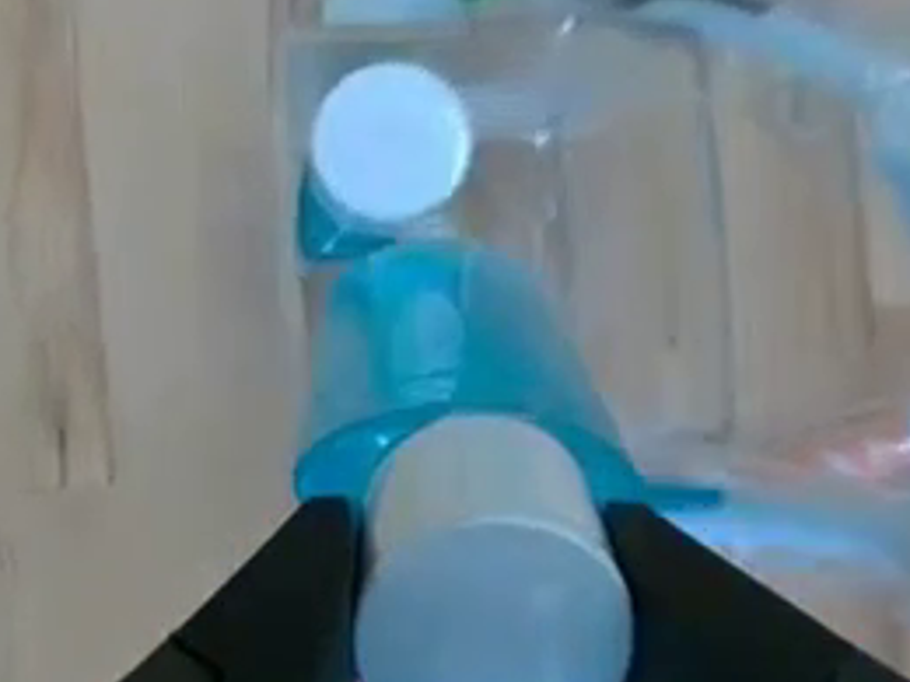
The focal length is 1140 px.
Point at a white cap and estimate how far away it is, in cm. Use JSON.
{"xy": [393, 138], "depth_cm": 15.8}
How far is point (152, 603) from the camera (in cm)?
24.9
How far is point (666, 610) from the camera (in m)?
0.08
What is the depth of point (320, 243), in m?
0.17
